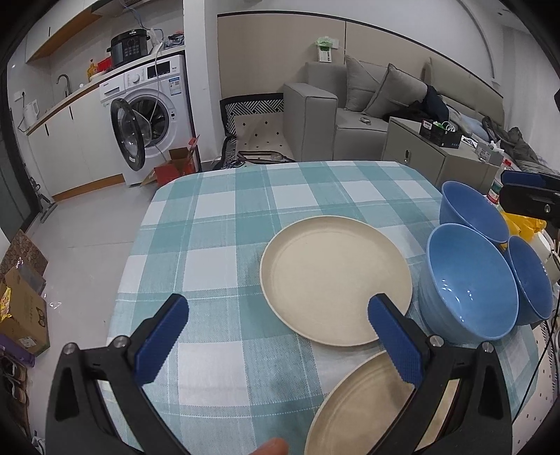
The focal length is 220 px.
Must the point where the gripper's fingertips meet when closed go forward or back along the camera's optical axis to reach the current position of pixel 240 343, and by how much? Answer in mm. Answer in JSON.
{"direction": "forward", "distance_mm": 82}

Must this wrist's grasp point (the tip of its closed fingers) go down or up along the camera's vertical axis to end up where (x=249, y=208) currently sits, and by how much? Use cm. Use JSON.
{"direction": "up", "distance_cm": 7.8}

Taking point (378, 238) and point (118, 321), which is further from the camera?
point (378, 238)

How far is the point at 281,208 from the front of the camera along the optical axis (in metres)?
0.382

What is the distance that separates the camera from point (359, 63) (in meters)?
1.148

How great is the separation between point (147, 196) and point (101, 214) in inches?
15.97

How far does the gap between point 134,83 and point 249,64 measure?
36.34 inches

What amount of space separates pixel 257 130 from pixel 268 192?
1.581 metres

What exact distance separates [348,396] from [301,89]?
1.468m

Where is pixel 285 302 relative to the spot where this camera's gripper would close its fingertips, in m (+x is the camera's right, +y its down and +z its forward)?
(0.009, 0.048, 0.113)

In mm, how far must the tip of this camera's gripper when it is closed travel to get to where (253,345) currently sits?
123

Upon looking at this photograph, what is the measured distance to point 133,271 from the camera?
276 millimetres

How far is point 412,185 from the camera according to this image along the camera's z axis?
0.452 meters

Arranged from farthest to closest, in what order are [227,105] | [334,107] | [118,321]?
[227,105] → [334,107] → [118,321]

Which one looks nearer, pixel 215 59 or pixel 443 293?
pixel 443 293

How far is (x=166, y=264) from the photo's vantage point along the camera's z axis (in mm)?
290

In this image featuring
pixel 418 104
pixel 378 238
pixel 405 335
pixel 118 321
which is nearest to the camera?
pixel 405 335

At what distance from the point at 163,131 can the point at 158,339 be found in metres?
1.426

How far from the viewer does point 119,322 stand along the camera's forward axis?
0.699 feet

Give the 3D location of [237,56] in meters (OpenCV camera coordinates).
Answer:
(-0.332, -1.408, 1.269)

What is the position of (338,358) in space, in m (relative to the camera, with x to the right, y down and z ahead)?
(0.065, 0.136, 0.198)

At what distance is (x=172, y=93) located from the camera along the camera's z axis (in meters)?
0.960

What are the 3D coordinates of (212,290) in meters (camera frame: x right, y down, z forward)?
(-0.085, 0.075, 0.261)

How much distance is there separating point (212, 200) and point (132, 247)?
7.11 inches

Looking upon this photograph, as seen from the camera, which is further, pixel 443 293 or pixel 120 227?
pixel 120 227

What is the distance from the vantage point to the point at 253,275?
280 millimetres

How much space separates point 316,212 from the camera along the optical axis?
37.4 centimetres
